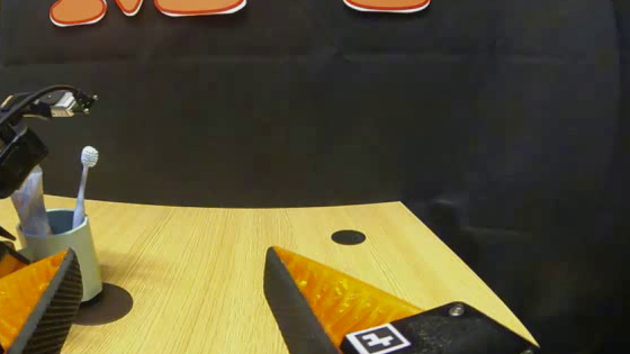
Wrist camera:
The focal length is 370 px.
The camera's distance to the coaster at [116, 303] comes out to 326 mm.
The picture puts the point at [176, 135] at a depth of 550 mm.
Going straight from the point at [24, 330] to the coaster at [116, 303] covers 299 mm.
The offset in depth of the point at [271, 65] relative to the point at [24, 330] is 449 mm.
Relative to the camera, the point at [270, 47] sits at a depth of 510 mm.
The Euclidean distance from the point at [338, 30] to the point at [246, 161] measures 275 mm.
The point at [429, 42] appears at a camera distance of 534 mm.
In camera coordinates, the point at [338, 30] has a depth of 511 mm.
